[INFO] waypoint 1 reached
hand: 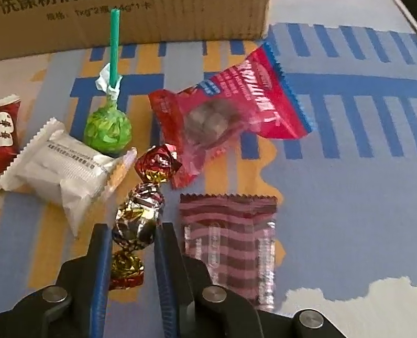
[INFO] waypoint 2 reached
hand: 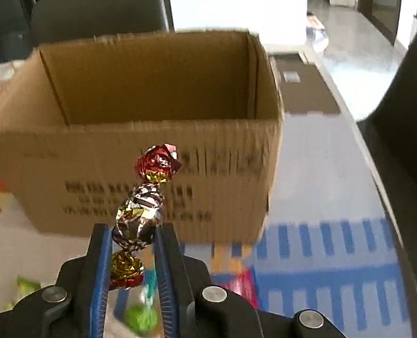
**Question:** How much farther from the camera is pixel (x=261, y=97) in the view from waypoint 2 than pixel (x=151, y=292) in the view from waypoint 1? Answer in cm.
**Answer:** 14.7 cm

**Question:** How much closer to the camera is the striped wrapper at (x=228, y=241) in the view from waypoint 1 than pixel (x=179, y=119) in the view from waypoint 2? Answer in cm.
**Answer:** 23.1 cm

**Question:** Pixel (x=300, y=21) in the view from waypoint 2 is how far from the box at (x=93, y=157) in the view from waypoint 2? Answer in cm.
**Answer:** 136.9 cm

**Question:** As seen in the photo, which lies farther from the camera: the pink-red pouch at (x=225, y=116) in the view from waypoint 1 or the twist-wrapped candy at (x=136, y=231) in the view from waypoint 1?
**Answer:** The pink-red pouch

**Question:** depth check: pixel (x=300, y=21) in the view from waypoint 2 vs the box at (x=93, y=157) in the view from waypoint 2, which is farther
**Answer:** Pixel (x=300, y=21) in the view from waypoint 2

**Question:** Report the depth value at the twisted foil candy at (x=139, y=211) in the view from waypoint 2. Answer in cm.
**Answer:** 11.9 cm

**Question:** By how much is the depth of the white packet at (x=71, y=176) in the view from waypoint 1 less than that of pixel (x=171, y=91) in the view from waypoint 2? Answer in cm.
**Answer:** 20.9 cm

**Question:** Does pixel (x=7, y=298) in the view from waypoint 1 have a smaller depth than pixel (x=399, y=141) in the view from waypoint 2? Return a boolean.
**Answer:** True

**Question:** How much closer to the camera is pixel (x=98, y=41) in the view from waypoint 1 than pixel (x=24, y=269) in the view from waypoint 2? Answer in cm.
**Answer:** 7.3 cm

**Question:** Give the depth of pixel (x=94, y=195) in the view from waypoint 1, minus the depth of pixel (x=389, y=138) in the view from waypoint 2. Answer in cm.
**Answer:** -57.3 cm

